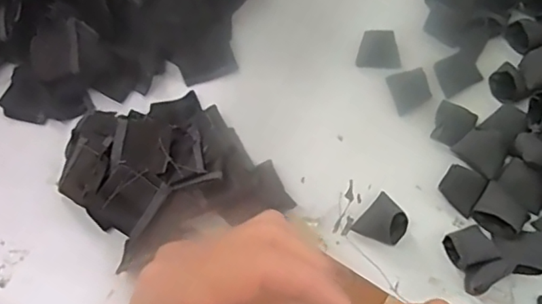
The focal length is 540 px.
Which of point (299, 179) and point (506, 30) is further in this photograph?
point (506, 30)

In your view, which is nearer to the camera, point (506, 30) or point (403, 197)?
point (403, 197)

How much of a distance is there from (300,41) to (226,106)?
109mm

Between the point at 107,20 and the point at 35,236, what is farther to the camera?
the point at 107,20

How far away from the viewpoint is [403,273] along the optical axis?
445 millimetres

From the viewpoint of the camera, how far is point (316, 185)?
48.0cm

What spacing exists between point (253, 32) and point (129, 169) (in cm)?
20.0

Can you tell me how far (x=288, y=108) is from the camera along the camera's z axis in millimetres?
515

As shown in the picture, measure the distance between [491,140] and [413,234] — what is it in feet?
0.355

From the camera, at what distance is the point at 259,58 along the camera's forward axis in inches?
21.40

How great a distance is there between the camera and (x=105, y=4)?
1.686ft

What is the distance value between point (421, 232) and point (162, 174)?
225 millimetres

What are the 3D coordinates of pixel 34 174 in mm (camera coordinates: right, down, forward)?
(-214, 21, 491)

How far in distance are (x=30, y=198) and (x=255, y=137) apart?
20.7cm

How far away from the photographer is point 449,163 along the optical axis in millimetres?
480

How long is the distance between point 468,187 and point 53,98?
0.387 m

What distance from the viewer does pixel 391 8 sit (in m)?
0.569

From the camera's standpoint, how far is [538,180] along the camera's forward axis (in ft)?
1.492

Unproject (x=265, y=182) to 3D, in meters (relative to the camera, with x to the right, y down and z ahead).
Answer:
(-0.004, 0.027, 0.466)

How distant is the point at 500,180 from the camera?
0.471m

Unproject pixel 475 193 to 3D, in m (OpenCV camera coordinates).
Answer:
(0.175, 0.036, 0.463)
